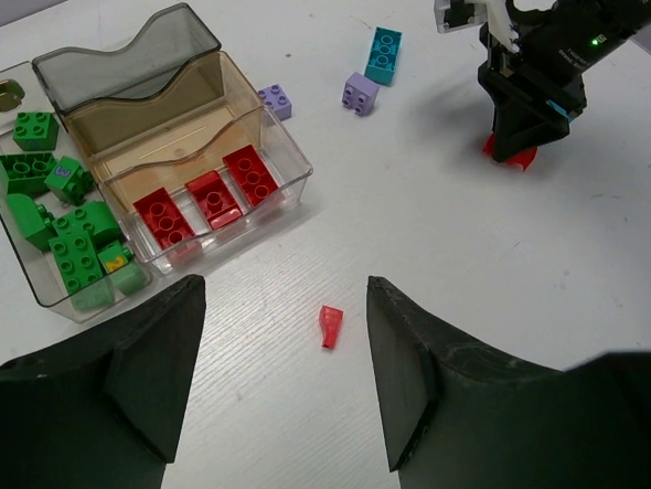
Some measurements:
**Suppose the green lego at x=36, y=127 got nudged directly away from the lilac brick at x=360, y=92. Would it move to the left or right in the image?**
left

**From the camera's view, which side of the gripper, right or left, is the same side the lilac brick at x=360, y=92 is on?**
right

**After turning the picture upside down, would the lilac brick at x=360, y=92 end up nearer the top edge than the green brick at x=71, y=182?**
no

